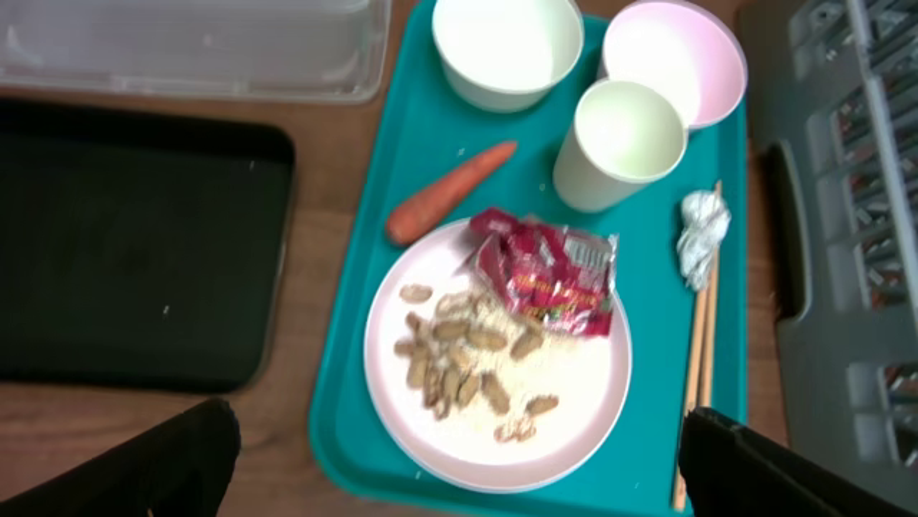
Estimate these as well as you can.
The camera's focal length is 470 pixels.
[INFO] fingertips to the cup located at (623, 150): 31 centimeters
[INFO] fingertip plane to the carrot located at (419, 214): 24 centimeters
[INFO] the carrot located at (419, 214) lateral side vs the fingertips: Left
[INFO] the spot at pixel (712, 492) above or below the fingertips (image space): Below
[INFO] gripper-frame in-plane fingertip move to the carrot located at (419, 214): Left: 3 centimeters, down: 4 centimeters
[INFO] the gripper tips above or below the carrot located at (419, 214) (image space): Below
